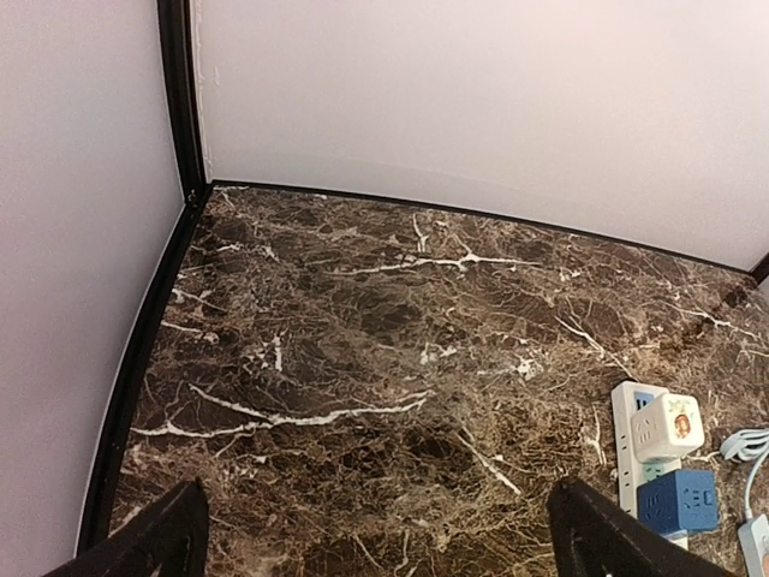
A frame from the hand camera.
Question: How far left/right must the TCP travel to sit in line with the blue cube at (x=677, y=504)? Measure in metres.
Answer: Right: 0.261 metres

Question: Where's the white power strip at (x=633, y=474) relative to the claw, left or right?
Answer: Right

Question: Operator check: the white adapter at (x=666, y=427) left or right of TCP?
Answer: Right

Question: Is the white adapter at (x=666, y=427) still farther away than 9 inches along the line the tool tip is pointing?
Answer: No

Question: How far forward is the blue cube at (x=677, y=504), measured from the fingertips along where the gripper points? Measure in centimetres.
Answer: About 10.0 centimetres

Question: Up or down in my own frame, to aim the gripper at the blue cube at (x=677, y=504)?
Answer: Down

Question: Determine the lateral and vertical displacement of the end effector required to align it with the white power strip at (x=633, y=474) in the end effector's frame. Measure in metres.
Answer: Right: 0.262 metres, down: 0.221 metres

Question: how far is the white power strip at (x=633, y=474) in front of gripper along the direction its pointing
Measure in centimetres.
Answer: About 16.9 centimetres

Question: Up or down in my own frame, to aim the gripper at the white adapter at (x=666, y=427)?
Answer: Down

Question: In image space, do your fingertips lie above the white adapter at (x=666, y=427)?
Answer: No

